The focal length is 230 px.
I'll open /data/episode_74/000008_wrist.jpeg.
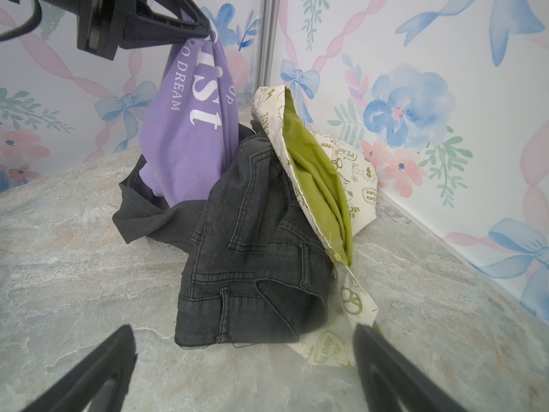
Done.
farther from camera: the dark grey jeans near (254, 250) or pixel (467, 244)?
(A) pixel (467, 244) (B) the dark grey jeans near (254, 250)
(A)
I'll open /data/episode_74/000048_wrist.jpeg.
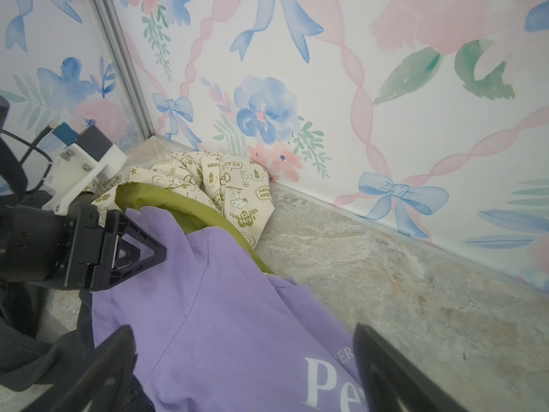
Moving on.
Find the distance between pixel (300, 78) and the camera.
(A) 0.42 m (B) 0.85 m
(A)
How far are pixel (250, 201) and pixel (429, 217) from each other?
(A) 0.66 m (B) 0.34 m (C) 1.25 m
(B)
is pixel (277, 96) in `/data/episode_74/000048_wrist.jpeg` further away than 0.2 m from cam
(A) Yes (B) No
(A)
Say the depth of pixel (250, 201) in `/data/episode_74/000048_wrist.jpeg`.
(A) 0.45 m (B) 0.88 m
(A)
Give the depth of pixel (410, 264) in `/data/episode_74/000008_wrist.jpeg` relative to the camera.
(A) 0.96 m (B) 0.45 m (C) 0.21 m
(B)
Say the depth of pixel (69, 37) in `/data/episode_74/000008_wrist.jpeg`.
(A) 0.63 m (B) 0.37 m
(B)
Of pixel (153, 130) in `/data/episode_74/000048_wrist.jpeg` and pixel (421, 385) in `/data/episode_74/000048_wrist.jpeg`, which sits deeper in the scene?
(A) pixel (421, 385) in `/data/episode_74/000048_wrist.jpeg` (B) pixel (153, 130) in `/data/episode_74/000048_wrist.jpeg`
(B)
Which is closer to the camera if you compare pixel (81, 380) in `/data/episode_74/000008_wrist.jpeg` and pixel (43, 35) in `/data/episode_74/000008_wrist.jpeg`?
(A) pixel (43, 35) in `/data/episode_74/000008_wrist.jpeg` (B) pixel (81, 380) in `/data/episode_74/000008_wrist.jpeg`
(B)
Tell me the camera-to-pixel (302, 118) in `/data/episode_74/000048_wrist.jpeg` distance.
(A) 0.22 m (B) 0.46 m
(B)
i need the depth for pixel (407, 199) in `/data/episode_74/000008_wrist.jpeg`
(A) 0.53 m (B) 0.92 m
(A)
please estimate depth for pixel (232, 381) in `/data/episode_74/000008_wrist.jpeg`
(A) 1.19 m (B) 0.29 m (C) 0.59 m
(B)
